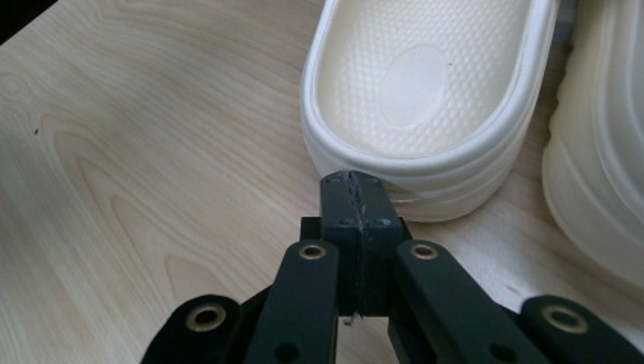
less depth (point [521, 197] vs point [81, 314]) = point [521, 197]
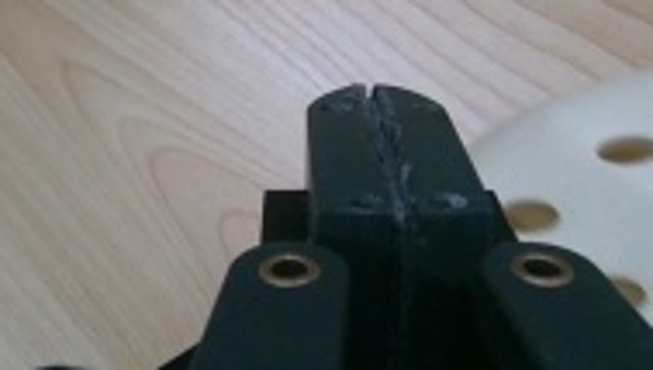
less depth (point [5, 344] vs point [139, 1]) = point [5, 344]
